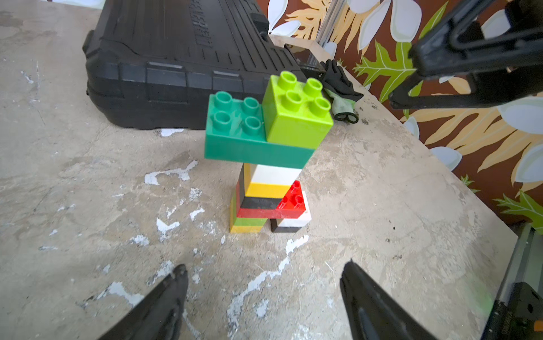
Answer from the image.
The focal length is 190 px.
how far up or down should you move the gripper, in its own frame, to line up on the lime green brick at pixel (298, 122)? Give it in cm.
6.4 centimetres up
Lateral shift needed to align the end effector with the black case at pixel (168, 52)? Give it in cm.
11.7 centimetres left
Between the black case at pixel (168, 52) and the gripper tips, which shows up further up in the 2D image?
the black case at pixel (168, 52)
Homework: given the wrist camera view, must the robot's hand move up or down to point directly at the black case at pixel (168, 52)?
up
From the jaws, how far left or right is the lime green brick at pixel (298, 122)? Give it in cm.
1.5 centimetres right
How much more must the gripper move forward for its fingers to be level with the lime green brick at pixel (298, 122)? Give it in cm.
3.2 centimetres
